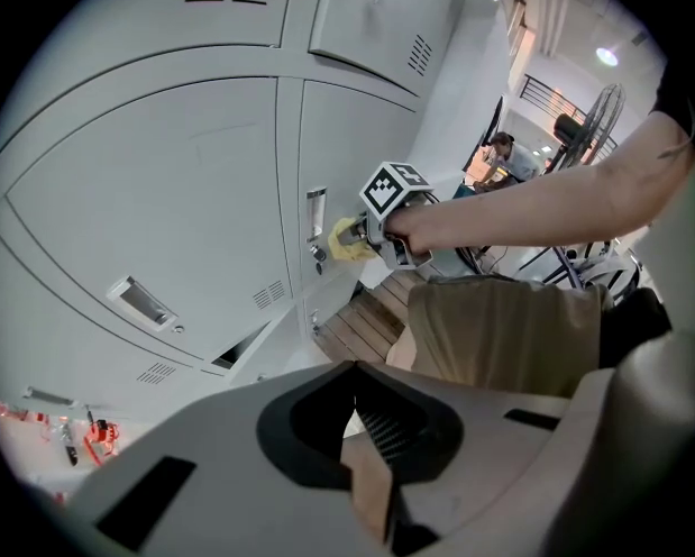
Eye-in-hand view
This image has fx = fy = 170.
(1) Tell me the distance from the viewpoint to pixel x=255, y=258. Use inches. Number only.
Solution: 9.8
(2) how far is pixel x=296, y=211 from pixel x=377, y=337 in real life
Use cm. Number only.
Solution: 74.1
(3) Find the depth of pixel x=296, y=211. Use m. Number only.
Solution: 0.250
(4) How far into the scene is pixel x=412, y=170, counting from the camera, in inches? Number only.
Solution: 9.1
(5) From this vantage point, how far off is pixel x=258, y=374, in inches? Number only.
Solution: 17.9
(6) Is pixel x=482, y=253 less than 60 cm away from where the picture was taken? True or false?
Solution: false
